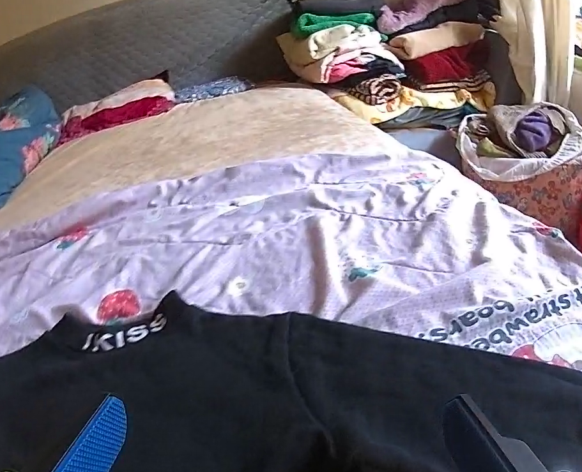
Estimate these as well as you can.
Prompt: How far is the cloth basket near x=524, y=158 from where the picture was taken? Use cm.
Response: 118.4 centimeters

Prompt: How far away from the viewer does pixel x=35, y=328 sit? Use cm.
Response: 39.5 centimeters

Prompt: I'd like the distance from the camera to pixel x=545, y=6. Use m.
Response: 1.166 meters

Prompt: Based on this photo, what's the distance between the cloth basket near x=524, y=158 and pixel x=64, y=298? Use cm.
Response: 137.9 centimeters

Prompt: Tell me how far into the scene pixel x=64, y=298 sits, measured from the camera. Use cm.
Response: 43.9 centimeters

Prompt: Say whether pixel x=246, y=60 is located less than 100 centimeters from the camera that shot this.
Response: No

